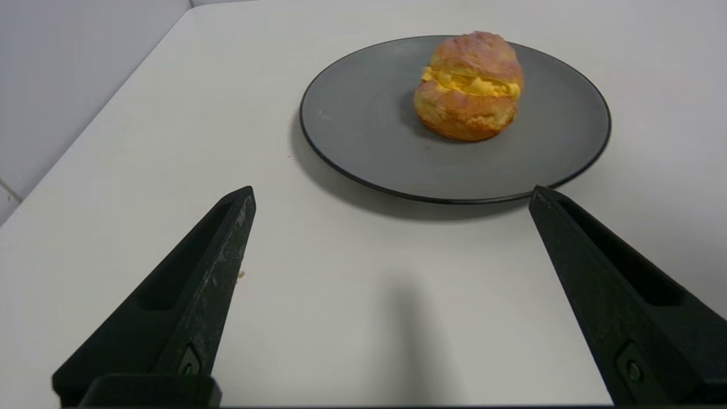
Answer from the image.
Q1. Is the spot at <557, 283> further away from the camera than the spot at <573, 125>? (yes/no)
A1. No

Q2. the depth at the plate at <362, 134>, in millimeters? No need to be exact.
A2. 288

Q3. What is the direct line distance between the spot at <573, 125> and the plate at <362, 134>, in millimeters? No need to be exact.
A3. 155

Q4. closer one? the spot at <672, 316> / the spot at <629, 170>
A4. spot at <672, 316>

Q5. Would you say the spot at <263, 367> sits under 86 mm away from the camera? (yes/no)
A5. No

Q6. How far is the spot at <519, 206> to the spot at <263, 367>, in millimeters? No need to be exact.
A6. 179

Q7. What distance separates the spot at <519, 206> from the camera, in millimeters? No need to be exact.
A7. 244

